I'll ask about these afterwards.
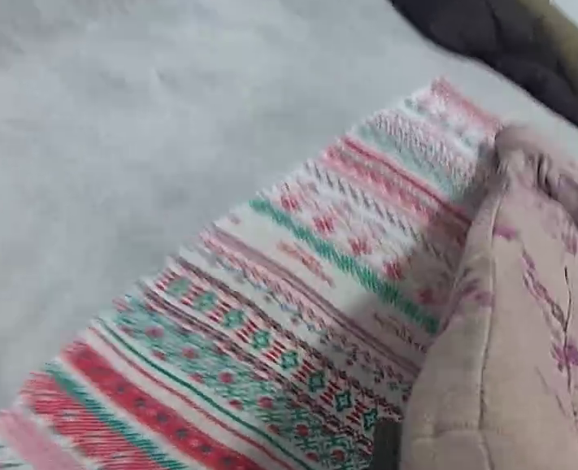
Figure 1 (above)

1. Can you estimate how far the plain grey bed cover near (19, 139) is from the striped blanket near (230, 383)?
Estimated: 22.2 centimetres.
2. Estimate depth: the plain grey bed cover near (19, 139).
The camera is 30.0 centimetres from the plain grey bed cover near (19, 139).
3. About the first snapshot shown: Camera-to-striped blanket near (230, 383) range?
22.6 centimetres.
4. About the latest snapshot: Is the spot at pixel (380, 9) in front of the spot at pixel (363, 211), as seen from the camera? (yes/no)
No
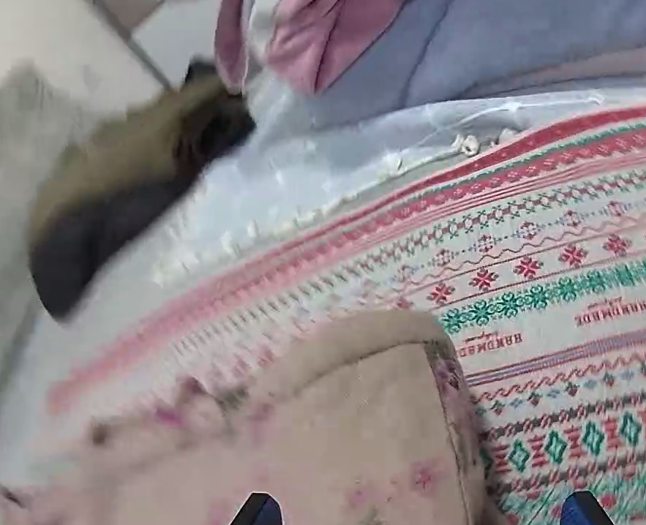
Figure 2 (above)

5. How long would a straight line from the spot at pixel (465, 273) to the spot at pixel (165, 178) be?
That's roughly 62.7 centimetres.
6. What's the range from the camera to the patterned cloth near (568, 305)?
Around 23.0 centimetres.
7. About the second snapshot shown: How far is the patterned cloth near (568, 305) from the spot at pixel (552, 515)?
Straight line: 12.2 centimetres.
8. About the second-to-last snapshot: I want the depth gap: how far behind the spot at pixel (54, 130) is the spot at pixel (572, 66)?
48.2 centimetres.
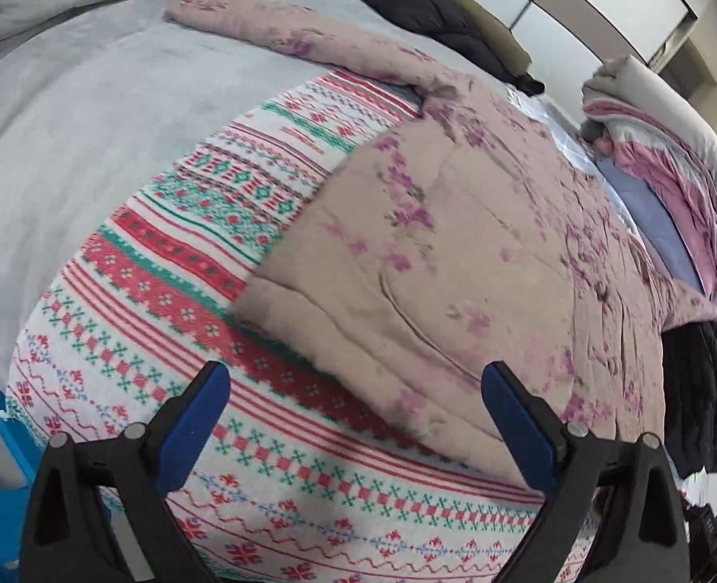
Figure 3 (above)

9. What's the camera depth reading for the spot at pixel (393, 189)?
Its depth is about 19.8 centimetres.
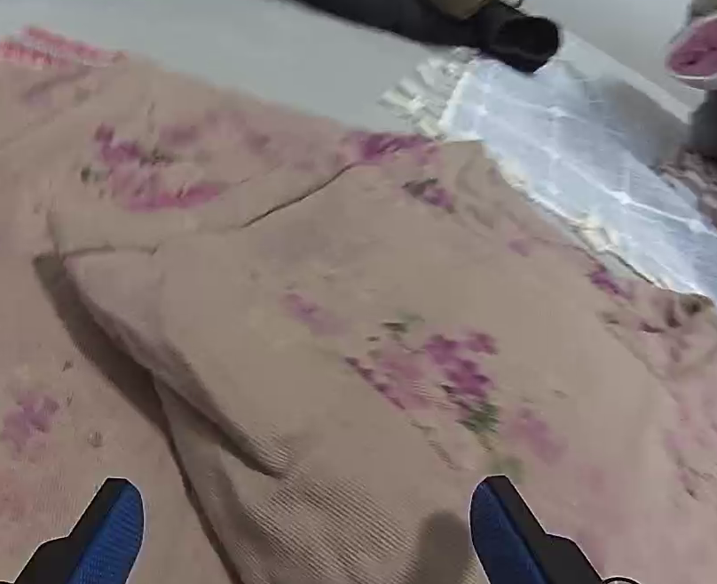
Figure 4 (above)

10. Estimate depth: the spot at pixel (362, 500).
It's 13.1 centimetres away.
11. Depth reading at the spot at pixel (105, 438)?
14.4 centimetres from the camera.
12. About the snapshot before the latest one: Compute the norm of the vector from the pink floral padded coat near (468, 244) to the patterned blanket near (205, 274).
Around 16.8 centimetres.
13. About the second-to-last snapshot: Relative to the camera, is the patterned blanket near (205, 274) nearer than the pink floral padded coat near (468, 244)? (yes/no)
Yes
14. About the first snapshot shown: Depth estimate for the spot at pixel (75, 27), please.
About 40.5 centimetres from the camera.
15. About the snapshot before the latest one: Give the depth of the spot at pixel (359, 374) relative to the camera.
Close to 13.7 centimetres.
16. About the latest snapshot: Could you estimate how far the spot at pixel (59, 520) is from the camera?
Around 12.1 centimetres.
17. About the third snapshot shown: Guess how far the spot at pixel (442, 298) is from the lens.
Roughly 16.7 centimetres.
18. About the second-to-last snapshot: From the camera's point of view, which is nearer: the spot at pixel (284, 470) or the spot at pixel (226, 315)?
The spot at pixel (284, 470) is nearer the lens.
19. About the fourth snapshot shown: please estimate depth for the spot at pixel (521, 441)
17.6 centimetres.
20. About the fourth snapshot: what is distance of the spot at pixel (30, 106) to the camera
The spot at pixel (30, 106) sits about 24.0 centimetres away.
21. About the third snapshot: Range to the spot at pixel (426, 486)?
I'd say 14.4 centimetres.
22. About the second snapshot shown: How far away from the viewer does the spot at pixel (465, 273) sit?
29.2 centimetres.
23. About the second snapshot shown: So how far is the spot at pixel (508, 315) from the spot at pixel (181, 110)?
The distance is about 73.3 centimetres.
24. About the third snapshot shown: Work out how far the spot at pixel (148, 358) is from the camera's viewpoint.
Estimated at 13.1 centimetres.
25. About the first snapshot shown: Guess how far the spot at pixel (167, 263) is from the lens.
Close to 26.9 centimetres.
